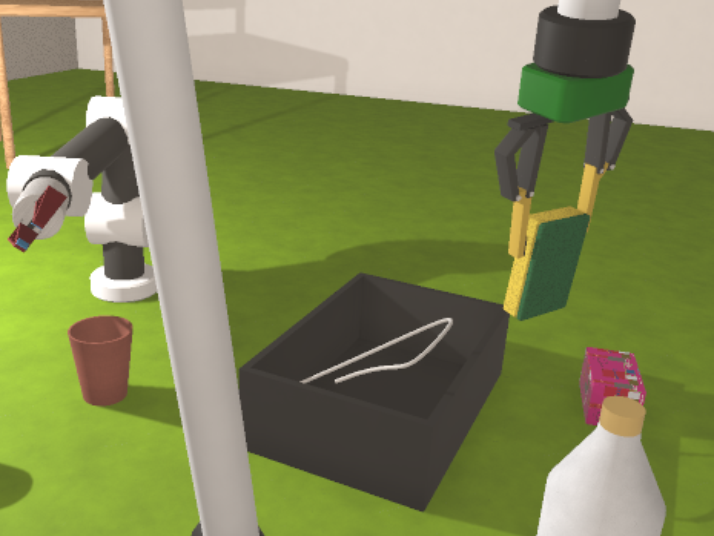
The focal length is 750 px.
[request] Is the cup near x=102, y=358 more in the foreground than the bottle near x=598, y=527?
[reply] no
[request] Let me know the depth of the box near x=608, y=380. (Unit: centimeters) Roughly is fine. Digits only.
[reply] 109
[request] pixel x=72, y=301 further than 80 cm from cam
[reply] yes
